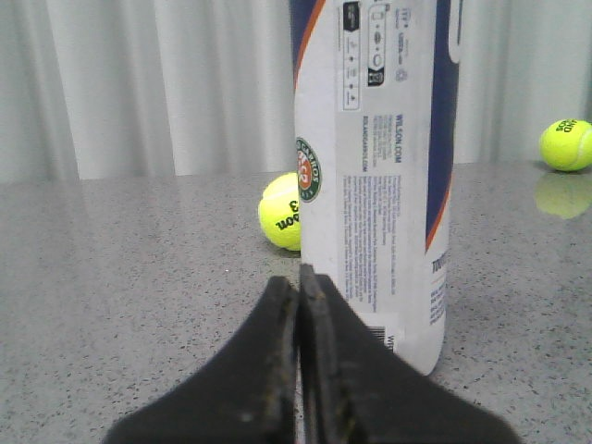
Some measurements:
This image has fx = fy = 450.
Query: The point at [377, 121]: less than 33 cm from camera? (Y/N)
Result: Y
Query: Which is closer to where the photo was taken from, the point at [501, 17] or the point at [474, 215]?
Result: the point at [474, 215]
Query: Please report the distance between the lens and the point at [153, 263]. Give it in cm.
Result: 39.4 cm
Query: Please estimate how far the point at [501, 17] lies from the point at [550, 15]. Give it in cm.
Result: 6.3 cm
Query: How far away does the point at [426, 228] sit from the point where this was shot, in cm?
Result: 20.1 cm
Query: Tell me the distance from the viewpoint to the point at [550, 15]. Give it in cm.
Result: 60.9 cm
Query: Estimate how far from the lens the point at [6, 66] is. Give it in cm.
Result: 63.3 cm
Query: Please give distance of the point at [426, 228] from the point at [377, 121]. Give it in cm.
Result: 5.4 cm
